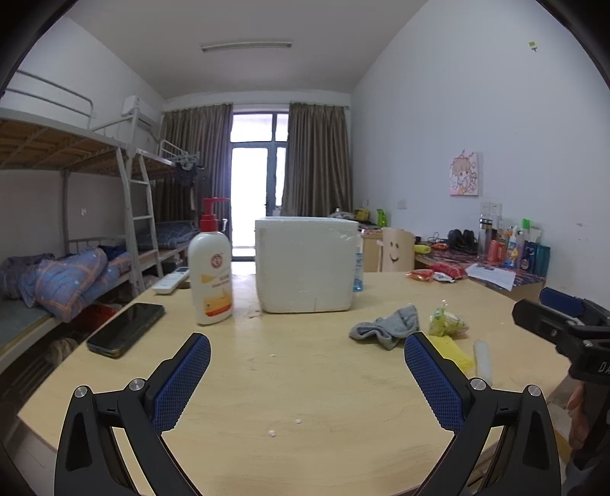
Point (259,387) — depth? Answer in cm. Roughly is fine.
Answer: Roughly 22 cm from the viewpoint.
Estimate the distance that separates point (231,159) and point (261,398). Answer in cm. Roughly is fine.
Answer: My estimate is 393 cm.
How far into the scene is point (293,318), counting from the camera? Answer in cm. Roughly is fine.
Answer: 39 cm from the camera.
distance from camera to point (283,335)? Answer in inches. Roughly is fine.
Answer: 13 in or so.
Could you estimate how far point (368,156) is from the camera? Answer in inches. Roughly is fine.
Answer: 114 in.
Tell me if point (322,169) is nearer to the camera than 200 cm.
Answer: No
